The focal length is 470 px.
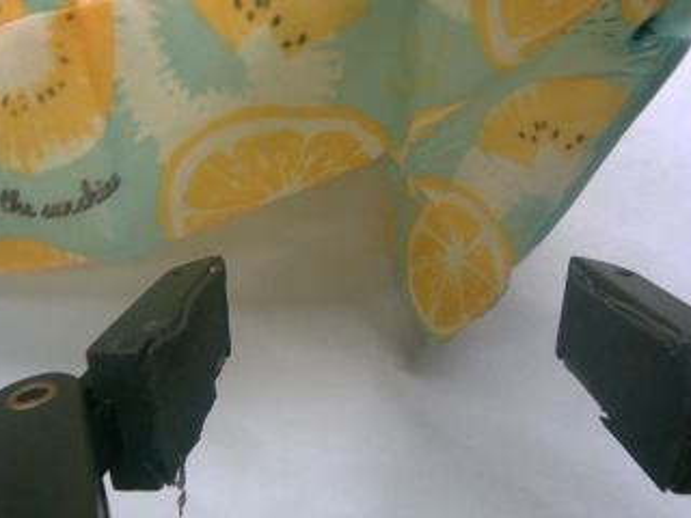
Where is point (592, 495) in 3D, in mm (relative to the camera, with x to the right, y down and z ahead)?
(73, 70, 136)

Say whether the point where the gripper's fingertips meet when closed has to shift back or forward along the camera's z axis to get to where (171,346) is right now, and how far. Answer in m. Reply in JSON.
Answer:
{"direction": "back", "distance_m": 0.040}

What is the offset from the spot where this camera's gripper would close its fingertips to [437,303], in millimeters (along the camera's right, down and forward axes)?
(14, 5, 12)

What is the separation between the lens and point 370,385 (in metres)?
0.16

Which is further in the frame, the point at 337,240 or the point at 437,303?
the point at 337,240

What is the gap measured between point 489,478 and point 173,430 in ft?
0.34

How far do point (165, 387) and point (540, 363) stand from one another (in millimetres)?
128

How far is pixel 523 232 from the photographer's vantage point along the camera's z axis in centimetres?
9.7

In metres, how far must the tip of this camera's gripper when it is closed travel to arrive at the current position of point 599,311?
0.04

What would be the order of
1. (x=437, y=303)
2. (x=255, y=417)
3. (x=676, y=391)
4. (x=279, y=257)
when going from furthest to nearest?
1. (x=279, y=257)
2. (x=255, y=417)
3. (x=437, y=303)
4. (x=676, y=391)

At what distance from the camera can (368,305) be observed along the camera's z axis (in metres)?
0.17

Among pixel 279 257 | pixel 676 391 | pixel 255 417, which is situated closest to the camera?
pixel 676 391

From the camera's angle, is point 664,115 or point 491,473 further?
point 664,115

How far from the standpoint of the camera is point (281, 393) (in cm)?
15.6

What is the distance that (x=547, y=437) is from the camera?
5.71 inches

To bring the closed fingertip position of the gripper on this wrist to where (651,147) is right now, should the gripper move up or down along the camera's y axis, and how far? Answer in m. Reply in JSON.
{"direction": "up", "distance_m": 0.055}

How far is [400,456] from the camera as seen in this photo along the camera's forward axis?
14.4cm

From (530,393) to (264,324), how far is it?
94 millimetres

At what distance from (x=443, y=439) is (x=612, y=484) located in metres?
0.05

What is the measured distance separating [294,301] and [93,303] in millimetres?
76

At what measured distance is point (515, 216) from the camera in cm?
9.7

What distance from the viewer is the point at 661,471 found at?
7.1 cm

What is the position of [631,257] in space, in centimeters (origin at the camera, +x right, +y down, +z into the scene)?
(10.8, 0.0, 17.4)

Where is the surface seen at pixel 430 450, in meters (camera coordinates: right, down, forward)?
(0.026, 0.059, 0.145)

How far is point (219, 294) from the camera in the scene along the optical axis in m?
0.09

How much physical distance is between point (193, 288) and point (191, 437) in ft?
0.08

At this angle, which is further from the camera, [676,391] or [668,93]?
[668,93]
